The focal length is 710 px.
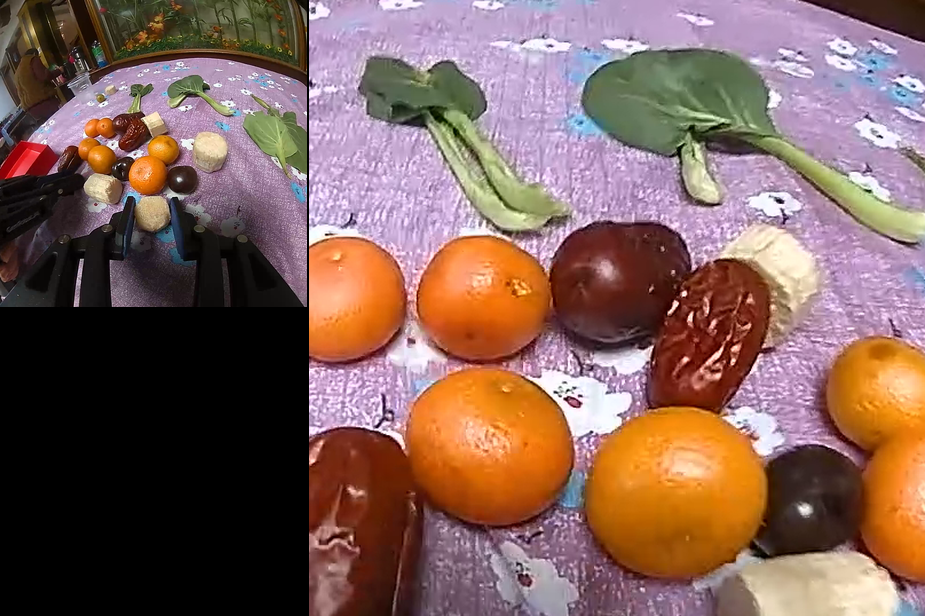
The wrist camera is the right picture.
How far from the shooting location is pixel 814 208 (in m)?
0.279

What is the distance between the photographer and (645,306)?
18.1cm

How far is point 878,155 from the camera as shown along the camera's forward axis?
35.6cm

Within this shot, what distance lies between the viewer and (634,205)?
0.255m

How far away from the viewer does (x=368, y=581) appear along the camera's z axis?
0.357ft

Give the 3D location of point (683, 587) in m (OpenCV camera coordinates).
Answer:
(0.015, 0.058, 0.139)

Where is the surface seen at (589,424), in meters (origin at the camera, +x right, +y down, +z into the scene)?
(-0.007, 0.028, 0.170)

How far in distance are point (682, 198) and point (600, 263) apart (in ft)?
0.314

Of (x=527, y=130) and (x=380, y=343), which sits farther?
(x=527, y=130)

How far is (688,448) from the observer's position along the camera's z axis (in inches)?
5.10

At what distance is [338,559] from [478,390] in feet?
0.146

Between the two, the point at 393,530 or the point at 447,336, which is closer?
the point at 393,530

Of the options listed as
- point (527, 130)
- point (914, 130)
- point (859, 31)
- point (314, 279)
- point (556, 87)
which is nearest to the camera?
point (314, 279)

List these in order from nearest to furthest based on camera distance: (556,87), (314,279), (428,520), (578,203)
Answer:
(428,520) → (314,279) → (578,203) → (556,87)

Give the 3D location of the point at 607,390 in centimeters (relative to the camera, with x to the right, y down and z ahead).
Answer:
(-0.2, 2.1, 18.0)

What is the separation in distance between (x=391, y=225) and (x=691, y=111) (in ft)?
0.497

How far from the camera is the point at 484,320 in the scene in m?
0.168

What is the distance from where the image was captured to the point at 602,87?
315 mm

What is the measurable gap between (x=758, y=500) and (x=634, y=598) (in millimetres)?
33

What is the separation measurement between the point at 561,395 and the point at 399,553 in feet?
0.219

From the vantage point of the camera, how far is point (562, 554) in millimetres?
140

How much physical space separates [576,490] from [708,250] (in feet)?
0.364

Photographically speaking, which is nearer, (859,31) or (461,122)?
(461,122)
